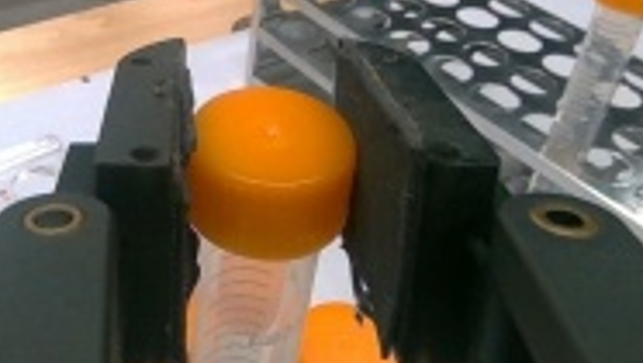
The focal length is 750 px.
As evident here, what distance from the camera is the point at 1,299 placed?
0.06 m

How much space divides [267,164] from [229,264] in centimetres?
1.5

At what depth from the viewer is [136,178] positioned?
0.252 feet

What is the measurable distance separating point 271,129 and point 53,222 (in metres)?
0.04

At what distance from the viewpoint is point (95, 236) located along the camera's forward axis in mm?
68

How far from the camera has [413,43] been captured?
1.086 feet

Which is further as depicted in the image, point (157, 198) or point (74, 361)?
point (157, 198)

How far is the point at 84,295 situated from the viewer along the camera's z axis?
6.1 cm

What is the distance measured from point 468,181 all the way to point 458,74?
0.792ft

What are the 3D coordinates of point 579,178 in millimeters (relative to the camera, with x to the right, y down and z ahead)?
(85, -2, 275)

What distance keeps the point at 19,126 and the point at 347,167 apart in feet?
0.98

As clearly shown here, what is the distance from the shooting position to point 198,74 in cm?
41.7

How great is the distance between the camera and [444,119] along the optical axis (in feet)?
0.29

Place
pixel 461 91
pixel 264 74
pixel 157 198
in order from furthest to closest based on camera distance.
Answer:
1. pixel 264 74
2. pixel 461 91
3. pixel 157 198

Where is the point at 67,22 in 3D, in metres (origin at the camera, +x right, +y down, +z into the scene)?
(-0.170, -0.106, 0.477)

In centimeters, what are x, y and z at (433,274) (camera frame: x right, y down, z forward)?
(1.2, 1.0, 8.6)

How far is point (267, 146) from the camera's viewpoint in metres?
0.10

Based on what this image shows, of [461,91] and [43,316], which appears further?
[461,91]

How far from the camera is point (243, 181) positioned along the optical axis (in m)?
0.09

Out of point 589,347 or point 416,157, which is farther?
point 416,157

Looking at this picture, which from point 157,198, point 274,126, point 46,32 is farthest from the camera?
point 46,32

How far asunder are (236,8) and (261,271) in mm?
444

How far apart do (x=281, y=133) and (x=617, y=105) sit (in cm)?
24.5
